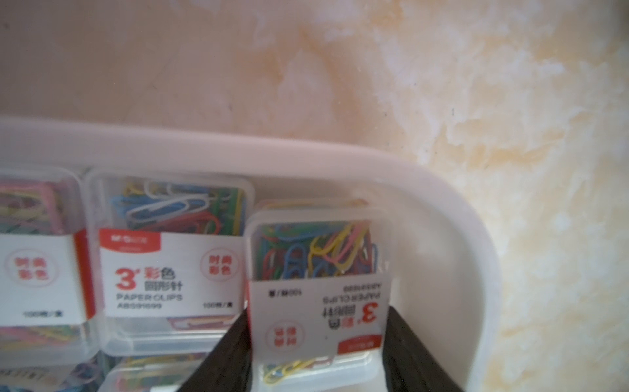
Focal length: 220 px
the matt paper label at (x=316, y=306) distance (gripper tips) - 2.5 centimeters.
